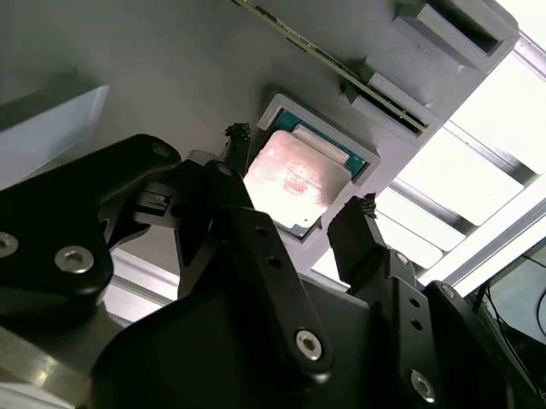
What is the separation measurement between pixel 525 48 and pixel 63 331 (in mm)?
192

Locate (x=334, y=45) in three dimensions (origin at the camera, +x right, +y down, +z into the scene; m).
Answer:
(0.027, -0.066, 0.142)

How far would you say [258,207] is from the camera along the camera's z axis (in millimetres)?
170

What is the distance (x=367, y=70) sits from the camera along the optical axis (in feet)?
0.463

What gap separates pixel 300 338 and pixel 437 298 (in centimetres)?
6.2

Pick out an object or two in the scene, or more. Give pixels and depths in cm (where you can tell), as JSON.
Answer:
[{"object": "chip", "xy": [294, 183], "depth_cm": 16.1}, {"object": "slim green board", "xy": [341, 73]}]

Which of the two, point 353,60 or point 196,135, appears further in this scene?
point 196,135

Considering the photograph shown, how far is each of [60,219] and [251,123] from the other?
108 mm

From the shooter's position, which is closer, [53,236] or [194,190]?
[53,236]

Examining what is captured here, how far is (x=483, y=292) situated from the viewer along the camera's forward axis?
94.7 cm

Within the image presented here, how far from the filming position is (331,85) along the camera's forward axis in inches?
5.94

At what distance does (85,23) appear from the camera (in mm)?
143

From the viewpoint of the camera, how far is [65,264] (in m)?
0.061

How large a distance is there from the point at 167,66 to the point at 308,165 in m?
0.077

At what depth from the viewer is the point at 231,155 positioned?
0.420 ft

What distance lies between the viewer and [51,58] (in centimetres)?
15.1

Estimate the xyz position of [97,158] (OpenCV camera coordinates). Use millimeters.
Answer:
(-46, -12, 89)
